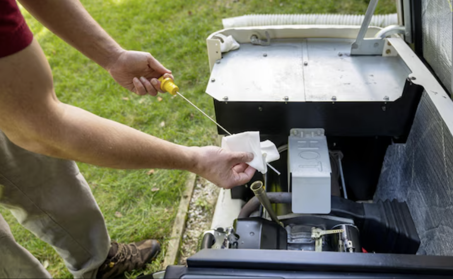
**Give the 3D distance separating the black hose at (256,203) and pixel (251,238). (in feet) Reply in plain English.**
I get 0.6 feet.

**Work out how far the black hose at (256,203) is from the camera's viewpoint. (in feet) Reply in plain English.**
Estimated at 4.6 feet.

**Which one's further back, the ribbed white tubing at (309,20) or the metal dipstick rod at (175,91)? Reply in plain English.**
The ribbed white tubing lies farther out.

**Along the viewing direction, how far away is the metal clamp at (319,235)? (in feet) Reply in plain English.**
The depth is 4.2 feet.

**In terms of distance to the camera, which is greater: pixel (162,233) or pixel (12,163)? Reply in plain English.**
Farther: pixel (162,233)

